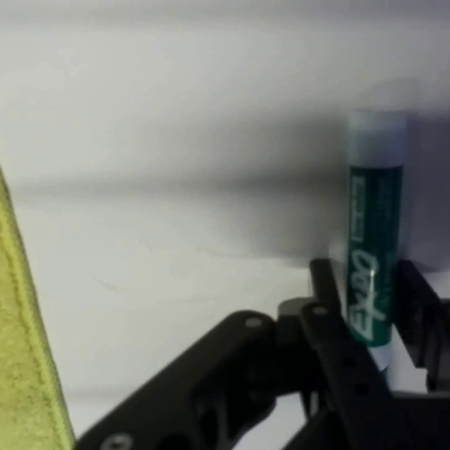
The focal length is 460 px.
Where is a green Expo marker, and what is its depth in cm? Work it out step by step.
Location: (375, 212)
Edges: (347, 242), (398, 245)
Size in pixels = sqrt((398 - 347)^2 + (245 - 242)^2) = 51 px
Real size ≈ 1.8 cm
Distance from the camera = focal length * real size / size in pixels = 460 * 1.8 / 51 = 16.2 cm
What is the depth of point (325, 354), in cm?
9.9
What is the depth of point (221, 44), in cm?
14.8
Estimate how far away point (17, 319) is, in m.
0.185
